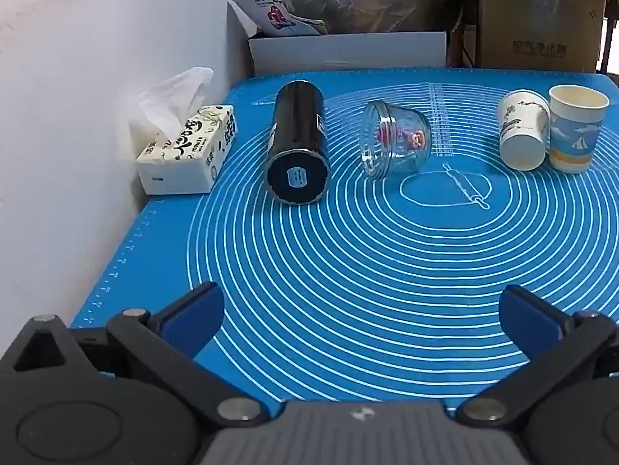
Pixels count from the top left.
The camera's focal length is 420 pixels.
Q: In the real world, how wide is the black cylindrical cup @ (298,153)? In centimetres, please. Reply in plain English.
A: For the black cylindrical cup @ (298,153), the width is 5.9 centimetres.
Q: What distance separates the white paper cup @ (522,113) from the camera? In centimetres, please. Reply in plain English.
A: Along the camera's viewing axis, the white paper cup @ (522,113) is 44.6 centimetres out.
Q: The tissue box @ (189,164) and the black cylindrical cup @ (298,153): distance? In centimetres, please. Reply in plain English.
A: The estimated distance from the black cylindrical cup @ (298,153) to the tissue box @ (189,164) is 13.5 centimetres.
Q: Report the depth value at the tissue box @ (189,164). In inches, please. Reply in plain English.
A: The tissue box @ (189,164) lies at roughly 17.2 inches from the camera.
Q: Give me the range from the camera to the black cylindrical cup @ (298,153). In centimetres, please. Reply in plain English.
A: Along the camera's viewing axis, the black cylindrical cup @ (298,153) is 40.2 centimetres out.
